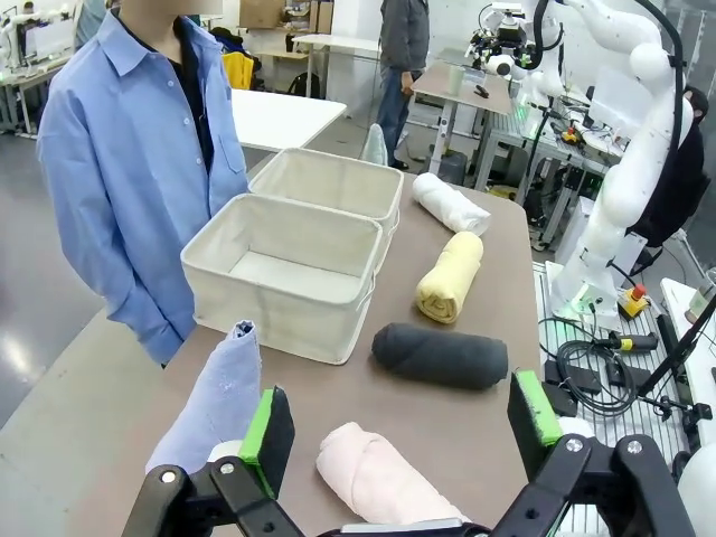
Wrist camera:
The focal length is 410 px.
Need depth of the blue cone @ 215,394 from the camera. I need it in inches. Leave out the unit.
16.2

How far apart are the spot at pixel 132,324 and the spot at pixel 700,265 in real space, point to point, in inches? Leave out the unit.
163.6

Please give distance of the pink roll @ 375,480 from the blue cone @ 215,394. I need it in inches. Leave out the unit.
8.1

Quick one: the pink roll @ 375,480 or the spot at pixel 257,81, which is farther out from the camera?
spot at pixel 257,81

The spot at pixel 700,265 is how far from the camera, in inches? Leave out the unit.
108.7

